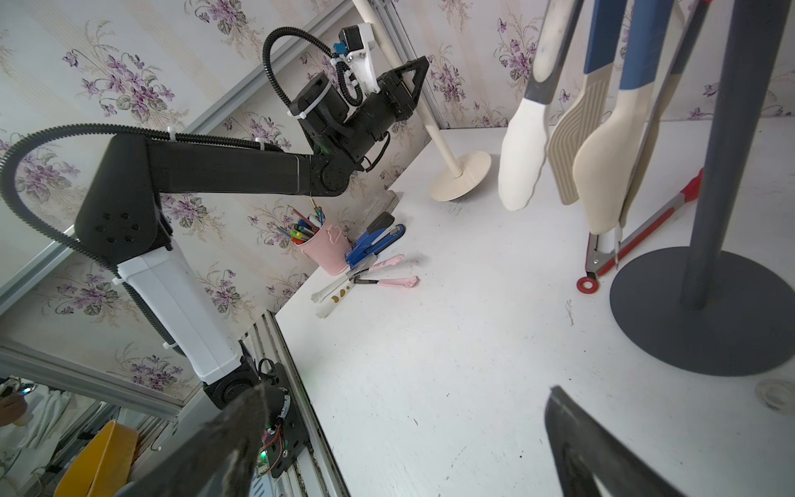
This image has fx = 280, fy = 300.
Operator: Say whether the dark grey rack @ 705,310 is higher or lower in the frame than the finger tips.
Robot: higher
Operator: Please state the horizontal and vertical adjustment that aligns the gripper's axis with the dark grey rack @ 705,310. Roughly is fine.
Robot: right 309 mm, down 93 mm
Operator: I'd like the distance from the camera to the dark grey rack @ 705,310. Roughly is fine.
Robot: about 284 mm
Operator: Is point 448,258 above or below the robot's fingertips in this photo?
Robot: above
